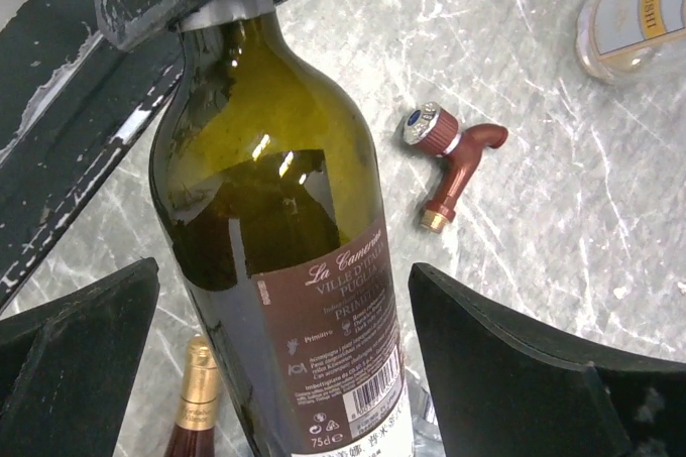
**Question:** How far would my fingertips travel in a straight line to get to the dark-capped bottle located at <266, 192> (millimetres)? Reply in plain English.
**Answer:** The dark-capped bottle located at <266, 192> sits 41 mm from the gripper's fingertips.

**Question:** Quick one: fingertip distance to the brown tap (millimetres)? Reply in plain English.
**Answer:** The separation between the fingertips and the brown tap measures 235 mm.

